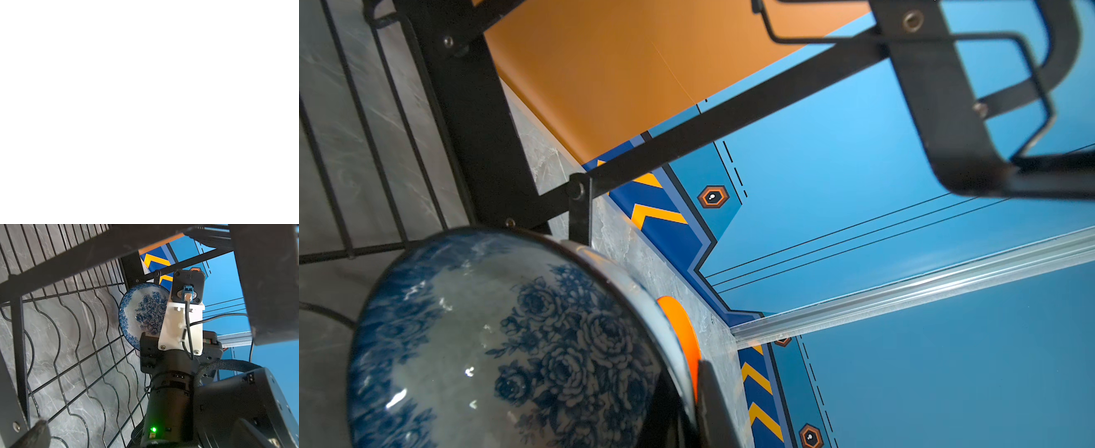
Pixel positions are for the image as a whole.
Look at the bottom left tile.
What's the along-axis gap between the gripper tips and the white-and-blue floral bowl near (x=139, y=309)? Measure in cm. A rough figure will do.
28 cm

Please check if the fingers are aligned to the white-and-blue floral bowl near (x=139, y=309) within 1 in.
nope

